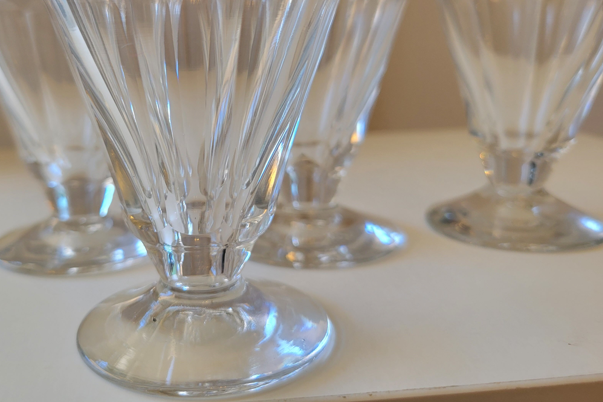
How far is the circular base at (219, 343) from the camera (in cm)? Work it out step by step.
Opposite edges: (76, 343), (330, 333)
True size: about 6.4 cm
Size in the image = sqrt((330 - 76)^2 + (343 - 333)^2) = 254 px
Focal length: about 580 px
Distance = focal length * true size / size in the image = 580 * 6.4 / 254 = 14.6 cm
